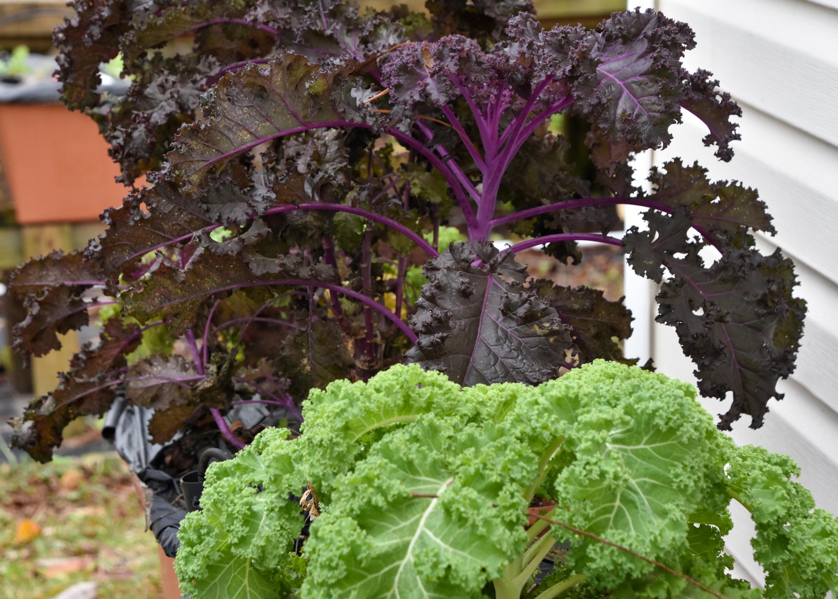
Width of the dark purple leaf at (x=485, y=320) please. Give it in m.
Width-wise, the dark purple leaf at (x=485, y=320) comes in at 0.16 m.
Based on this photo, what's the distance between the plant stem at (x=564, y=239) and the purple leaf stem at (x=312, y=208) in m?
Going straight from the plant stem at (x=564, y=239) to the purple leaf stem at (x=312, y=208) covers 0.29 m.
